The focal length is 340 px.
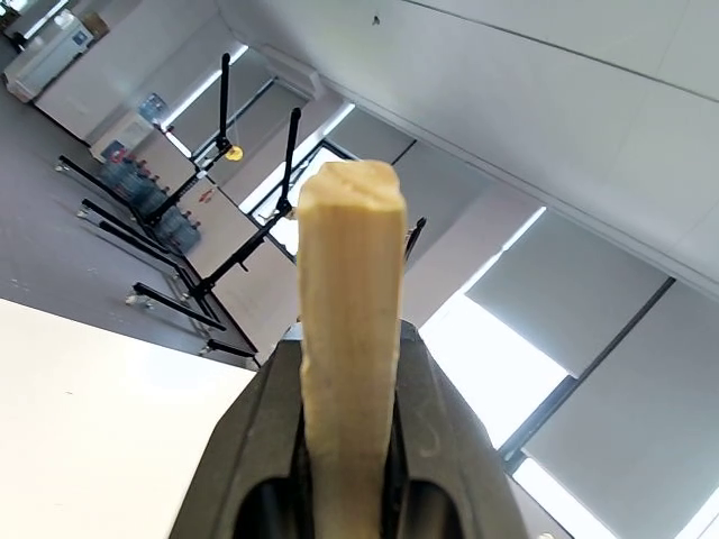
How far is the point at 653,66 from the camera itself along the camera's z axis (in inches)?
60.11

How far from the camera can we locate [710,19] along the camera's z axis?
1.243 m

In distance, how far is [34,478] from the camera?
0.828 ft

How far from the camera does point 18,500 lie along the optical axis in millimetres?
232

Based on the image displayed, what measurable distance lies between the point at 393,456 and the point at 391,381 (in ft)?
0.040

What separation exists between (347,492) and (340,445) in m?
0.011

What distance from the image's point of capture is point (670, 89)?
1537 mm

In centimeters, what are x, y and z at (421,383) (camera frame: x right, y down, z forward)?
(1.2, 1.7, 6.5)

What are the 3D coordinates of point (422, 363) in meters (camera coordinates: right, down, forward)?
(0.013, 0.014, 0.069)

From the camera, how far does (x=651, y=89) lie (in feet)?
5.235

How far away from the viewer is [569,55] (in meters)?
1.777

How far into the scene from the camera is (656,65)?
4.962ft

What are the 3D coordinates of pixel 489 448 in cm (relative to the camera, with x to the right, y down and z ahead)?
(2.3, 2.7, 5.9)

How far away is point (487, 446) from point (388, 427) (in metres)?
0.018

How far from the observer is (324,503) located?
0.208ft
